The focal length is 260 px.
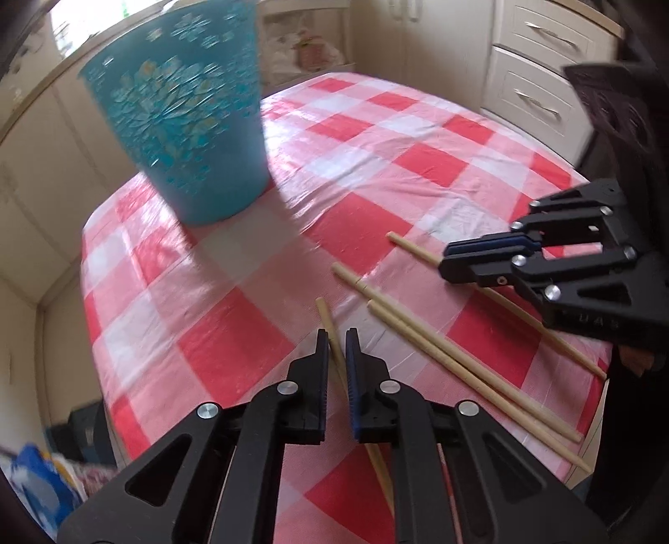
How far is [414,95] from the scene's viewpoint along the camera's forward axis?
305 mm

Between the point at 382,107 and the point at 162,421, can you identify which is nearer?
the point at 162,421

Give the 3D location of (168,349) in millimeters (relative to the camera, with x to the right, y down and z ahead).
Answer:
(-104, 48, 133)

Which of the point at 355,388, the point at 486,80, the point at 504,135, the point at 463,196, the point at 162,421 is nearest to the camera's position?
the point at 355,388

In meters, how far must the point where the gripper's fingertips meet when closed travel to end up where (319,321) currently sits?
0.01

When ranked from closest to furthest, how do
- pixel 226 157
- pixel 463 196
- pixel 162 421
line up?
pixel 162 421
pixel 226 157
pixel 463 196

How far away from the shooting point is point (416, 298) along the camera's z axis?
0.472ft

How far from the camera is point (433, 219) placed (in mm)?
175

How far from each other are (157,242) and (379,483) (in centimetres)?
23.2

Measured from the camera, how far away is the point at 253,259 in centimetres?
16.7

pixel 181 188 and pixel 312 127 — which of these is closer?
pixel 181 188

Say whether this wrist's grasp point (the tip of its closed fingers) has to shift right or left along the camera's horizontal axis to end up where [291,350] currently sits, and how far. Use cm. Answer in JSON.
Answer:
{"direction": "left", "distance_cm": 2.2}

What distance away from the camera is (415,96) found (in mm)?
302

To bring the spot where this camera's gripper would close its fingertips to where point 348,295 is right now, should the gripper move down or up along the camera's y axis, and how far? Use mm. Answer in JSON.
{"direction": "up", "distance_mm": 22}

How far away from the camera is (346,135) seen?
24.5cm

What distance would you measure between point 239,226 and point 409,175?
14.6 centimetres

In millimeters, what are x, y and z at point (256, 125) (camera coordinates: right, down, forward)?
(-56, -106, 159)

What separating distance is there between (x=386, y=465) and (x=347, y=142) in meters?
0.27

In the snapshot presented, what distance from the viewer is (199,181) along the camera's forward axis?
0.501 feet

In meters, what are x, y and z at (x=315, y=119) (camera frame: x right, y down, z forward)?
(-0.022, -0.183, 0.271)

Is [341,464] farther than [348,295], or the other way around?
[348,295]

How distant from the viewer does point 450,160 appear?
0.701ft

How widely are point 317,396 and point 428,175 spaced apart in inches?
7.74

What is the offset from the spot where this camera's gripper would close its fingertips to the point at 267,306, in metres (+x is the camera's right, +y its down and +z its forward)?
(-0.038, -0.015, 0.017)

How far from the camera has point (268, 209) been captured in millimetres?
193

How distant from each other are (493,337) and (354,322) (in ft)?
0.27

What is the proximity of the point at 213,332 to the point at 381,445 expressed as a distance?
0.11 meters
